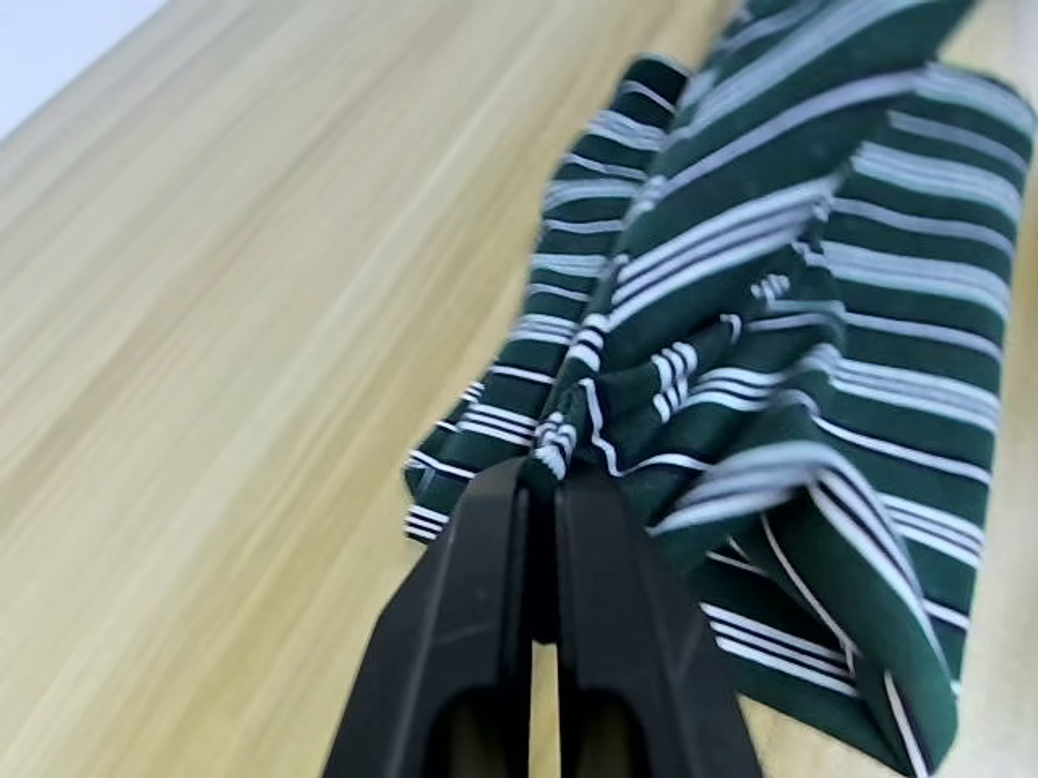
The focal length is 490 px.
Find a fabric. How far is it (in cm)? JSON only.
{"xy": [758, 331], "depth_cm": 14.2}
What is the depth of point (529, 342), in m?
0.170
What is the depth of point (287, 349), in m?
0.249
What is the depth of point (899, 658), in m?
0.103
